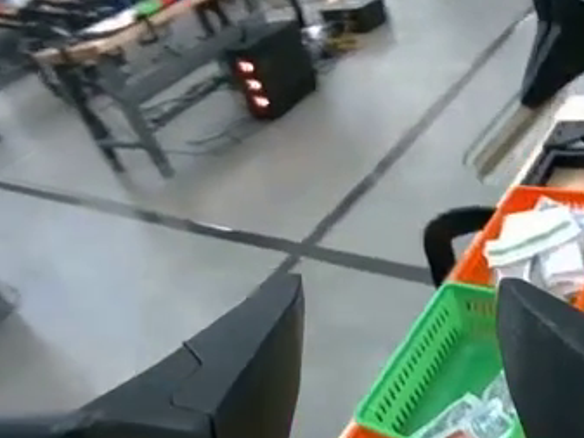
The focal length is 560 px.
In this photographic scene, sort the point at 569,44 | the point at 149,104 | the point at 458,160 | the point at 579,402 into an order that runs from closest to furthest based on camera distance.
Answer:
the point at 579,402
the point at 569,44
the point at 458,160
the point at 149,104

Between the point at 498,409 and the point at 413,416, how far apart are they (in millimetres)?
67

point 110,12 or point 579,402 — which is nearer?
point 579,402

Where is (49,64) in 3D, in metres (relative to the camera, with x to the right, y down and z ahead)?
(-1.386, -0.893, 3.410)

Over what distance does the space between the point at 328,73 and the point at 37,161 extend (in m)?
2.42

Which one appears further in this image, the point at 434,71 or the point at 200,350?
the point at 434,71

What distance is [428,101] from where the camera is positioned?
298.8 cm

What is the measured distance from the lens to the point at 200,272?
244.5 centimetres

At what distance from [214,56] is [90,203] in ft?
3.86

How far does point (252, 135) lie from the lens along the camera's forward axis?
353.0cm

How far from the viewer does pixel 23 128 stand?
558.5 cm

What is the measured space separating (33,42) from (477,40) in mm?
2740

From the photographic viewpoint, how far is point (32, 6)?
11.395ft

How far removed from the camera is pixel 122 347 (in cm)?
221.7

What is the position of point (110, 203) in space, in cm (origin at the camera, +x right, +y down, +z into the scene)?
(-105.5, -9.4, 345.4)

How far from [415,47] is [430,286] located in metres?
2.39

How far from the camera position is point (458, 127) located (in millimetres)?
2618

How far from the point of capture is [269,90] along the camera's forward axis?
350.6 cm

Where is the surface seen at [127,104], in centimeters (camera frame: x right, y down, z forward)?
(-91.2, -64.6, 328.2)

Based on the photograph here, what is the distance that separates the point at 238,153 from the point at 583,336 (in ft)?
10.96

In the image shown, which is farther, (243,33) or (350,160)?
(243,33)

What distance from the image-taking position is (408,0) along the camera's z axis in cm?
471.4

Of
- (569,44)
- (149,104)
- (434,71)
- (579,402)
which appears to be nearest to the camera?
(579,402)
